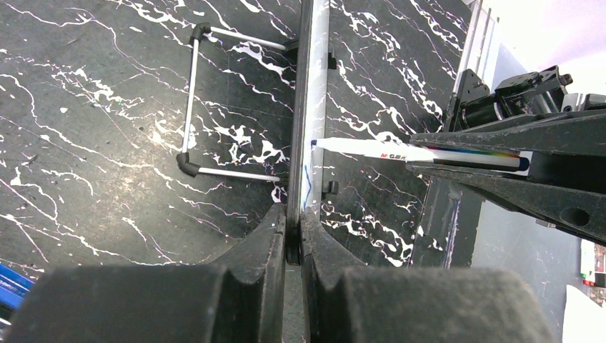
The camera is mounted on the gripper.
Need the farther of the marker seen at 421,153 and the spot at pixel 176,53 from the camera.
a. the spot at pixel 176,53 b. the marker seen at 421,153
a
Does the spot at pixel 421,41 sit beyond the 0.22 m mark from the camera?
a. No b. Yes
b
Say how much deeper the spot at pixel 239,122 sits than the spot at pixel 306,87.
a. 0.310 m b. 0.192 m c. 0.119 m d. 0.499 m
b
